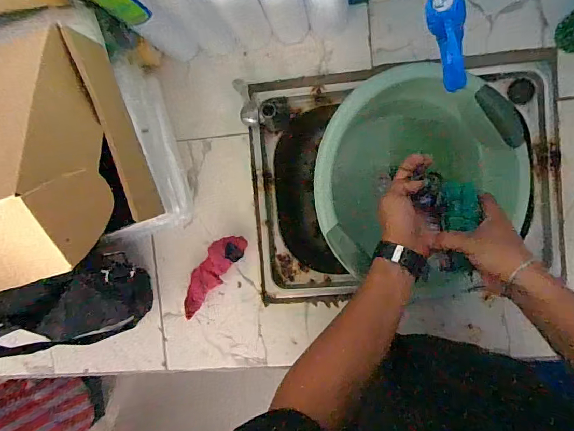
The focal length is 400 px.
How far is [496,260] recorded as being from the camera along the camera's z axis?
0.451m

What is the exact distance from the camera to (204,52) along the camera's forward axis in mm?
653

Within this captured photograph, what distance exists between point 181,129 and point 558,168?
0.610m

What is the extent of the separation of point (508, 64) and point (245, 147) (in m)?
0.443

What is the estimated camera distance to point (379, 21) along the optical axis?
0.616 metres

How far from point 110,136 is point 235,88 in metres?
0.282

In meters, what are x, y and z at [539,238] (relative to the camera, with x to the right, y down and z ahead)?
(0.406, 0.036, 0.618)

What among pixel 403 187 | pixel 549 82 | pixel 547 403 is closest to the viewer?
pixel 547 403

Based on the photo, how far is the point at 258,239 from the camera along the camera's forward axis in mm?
684

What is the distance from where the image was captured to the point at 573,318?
40.5 cm

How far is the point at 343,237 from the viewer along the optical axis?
1.858ft

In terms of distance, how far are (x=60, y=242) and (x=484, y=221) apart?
0.462 m

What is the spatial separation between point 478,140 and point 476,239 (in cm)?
22.9

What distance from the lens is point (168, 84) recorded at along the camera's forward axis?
2.168ft

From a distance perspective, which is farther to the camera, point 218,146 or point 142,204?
point 218,146

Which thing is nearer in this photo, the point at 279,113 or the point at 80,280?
the point at 80,280

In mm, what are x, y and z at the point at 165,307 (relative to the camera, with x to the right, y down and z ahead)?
(-218, 166, 725)

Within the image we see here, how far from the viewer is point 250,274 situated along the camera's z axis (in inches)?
26.84

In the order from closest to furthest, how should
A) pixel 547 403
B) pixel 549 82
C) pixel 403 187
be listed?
pixel 547 403 → pixel 403 187 → pixel 549 82

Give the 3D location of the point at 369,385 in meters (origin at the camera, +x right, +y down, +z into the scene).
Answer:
(0.094, 0.192, 0.446)

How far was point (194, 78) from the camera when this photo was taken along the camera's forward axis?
662mm

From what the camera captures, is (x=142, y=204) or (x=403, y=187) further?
(x=403, y=187)

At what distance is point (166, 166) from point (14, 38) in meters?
0.276
